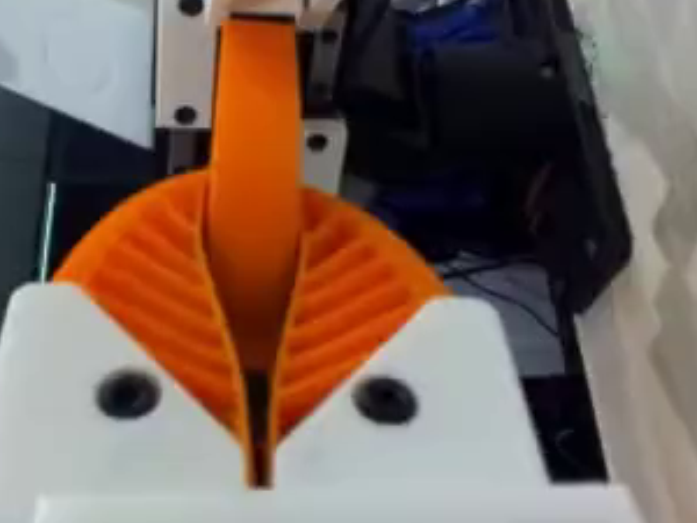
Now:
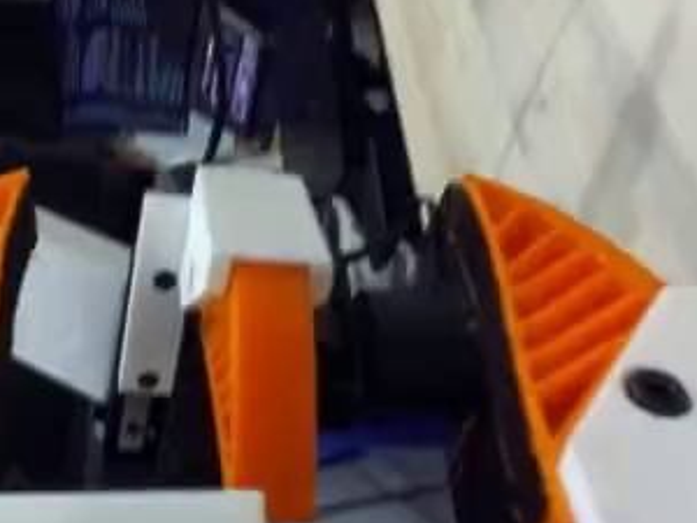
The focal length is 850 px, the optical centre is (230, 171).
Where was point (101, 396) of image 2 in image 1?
[146, 142]
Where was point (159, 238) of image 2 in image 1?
out of view
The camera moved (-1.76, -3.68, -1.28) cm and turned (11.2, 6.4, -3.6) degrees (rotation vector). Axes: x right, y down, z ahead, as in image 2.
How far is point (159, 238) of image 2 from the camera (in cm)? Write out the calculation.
Same point in image 1: out of view, so can't triangulate
Depth by eye ≈ 27.3 cm
